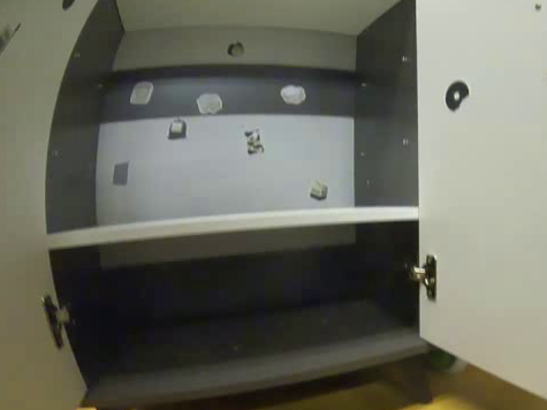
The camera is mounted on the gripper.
The photo places the spot at <294, 127> at a depth of 0.711 m.
Out of the spot at <166, 289> and the spot at <532, 82>, the one further from the camera is the spot at <166, 289>.
The distance between the lens and the spot at <483, 149> is 0.325 m.
The direct distance between the spot at <166, 289> and the spot at <145, 161> works out to 0.252 m.
The spot at <363, 128> lies at roughly 0.675 m from the camera.
The spot at <145, 161> sits 0.644 m from the camera.
The spot at <185, 287> is at a depth of 0.612 m.
The straight-line distance between the spot at <363, 128> and the spot at <532, 82> is 0.423 m.
